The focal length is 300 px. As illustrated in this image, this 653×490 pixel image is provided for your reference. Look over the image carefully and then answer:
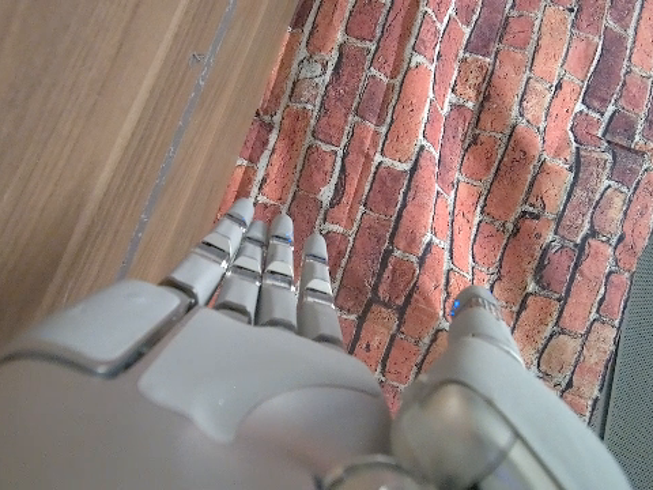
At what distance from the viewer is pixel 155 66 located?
0.23 m

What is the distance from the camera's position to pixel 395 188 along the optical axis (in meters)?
0.59

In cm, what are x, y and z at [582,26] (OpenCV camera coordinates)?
(55.2, -43.6, 70.9)

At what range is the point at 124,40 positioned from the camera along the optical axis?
186mm

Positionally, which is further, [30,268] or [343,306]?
[343,306]

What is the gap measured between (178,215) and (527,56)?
2.496 feet

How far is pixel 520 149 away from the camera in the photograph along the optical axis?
2.121 feet

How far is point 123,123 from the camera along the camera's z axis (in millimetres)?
209

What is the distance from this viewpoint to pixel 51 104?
149 millimetres

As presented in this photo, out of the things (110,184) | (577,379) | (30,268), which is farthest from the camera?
(577,379)

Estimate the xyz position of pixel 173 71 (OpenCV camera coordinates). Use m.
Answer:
(-0.131, -0.136, 0.253)

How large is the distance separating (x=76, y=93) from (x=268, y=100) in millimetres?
491

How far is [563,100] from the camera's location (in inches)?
26.86

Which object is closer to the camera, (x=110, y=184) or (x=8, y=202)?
(x=8, y=202)

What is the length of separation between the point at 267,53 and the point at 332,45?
152mm

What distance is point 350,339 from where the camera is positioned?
619 mm

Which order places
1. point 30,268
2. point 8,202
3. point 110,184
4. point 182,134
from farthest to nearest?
point 182,134 → point 110,184 → point 30,268 → point 8,202

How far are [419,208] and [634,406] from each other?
4.074ft

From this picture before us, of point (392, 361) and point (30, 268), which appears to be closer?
point (30, 268)

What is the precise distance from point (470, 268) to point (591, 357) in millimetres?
312

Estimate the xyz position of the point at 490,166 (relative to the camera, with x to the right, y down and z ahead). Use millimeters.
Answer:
(341, -150, 665)

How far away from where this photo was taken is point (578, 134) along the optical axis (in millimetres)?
682

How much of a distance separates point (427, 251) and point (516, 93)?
0.36 metres
